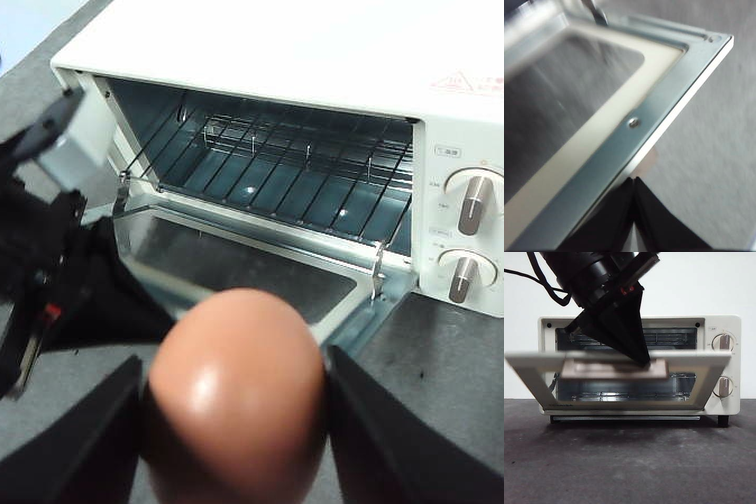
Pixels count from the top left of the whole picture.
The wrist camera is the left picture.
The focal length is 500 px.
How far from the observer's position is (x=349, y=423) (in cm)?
9.4

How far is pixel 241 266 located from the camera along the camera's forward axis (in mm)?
491

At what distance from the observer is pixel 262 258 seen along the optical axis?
0.491m

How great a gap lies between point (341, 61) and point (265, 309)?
0.237m

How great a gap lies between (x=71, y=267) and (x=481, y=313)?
0.315 meters

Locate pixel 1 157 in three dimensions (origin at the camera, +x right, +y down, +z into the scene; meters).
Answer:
(-0.127, -0.048, 0.252)

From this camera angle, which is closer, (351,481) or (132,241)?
(351,481)

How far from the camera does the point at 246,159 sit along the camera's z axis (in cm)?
56.1

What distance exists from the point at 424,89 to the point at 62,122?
18.9 centimetres

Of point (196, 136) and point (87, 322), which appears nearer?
point (87, 322)

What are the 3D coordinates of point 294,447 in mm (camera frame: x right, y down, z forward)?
(8, 38, 99)

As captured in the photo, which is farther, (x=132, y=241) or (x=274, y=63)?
(x=132, y=241)

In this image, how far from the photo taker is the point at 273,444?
97 mm

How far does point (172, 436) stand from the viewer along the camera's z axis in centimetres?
9.8

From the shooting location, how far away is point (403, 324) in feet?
1.376

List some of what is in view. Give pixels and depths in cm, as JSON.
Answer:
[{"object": "egg", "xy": [236, 399], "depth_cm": 9.7}]

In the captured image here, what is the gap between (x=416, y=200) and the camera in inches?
12.70

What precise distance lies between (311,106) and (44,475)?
0.265m
